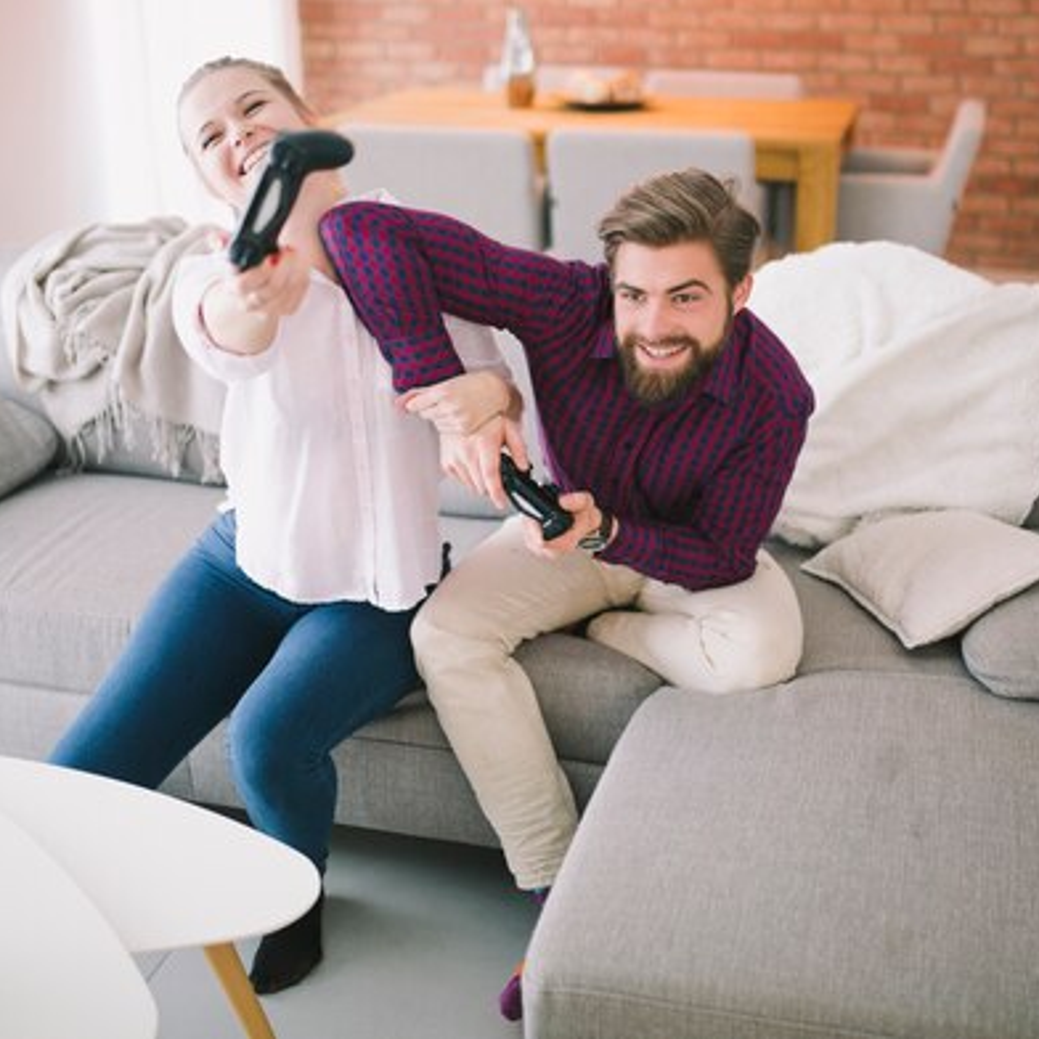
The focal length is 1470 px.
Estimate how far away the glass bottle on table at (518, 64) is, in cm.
433.6
